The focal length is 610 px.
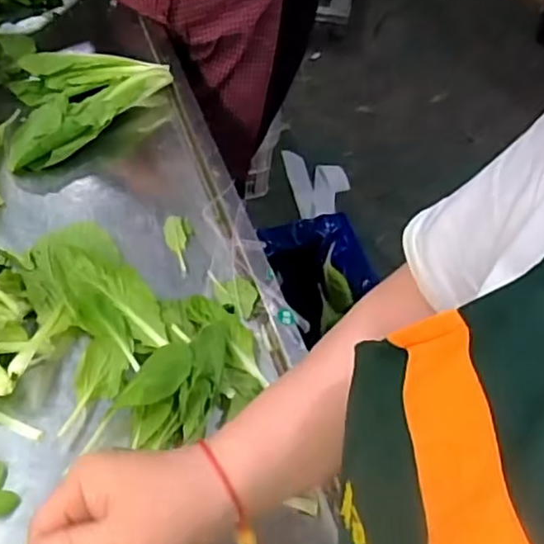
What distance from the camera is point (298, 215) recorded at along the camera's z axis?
5.847 ft

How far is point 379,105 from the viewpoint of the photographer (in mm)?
2065

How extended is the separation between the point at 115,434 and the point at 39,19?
0.633 m

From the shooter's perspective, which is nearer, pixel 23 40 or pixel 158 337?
pixel 158 337

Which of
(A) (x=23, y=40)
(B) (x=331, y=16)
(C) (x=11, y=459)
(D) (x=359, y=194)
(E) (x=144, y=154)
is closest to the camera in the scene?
(C) (x=11, y=459)

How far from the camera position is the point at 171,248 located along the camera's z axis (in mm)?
604

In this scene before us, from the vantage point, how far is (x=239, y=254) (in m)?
0.587

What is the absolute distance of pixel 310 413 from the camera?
0.358 metres

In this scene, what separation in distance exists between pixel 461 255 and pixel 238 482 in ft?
0.557

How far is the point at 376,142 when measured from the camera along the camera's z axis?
2066 mm

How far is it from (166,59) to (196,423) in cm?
49.8

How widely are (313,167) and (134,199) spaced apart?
132.3 cm

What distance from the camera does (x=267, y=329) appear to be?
550 millimetres

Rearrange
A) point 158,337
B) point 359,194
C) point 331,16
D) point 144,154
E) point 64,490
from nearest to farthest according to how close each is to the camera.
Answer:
point 64,490
point 158,337
point 144,154
point 359,194
point 331,16

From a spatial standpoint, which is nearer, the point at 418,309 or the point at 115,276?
the point at 418,309

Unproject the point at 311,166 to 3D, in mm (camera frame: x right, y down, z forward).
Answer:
(112, -326, 1908)

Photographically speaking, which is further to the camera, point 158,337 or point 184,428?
point 158,337

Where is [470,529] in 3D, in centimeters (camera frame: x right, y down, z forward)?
(6.7, 9.0, 23.3)

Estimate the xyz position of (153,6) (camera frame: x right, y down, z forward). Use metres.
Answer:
(-0.165, -0.366, 0.814)

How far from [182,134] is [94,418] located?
359 mm

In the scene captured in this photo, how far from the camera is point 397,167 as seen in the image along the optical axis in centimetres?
191.6

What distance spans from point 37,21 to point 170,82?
0.254 m

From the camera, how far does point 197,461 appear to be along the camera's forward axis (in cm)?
34.2
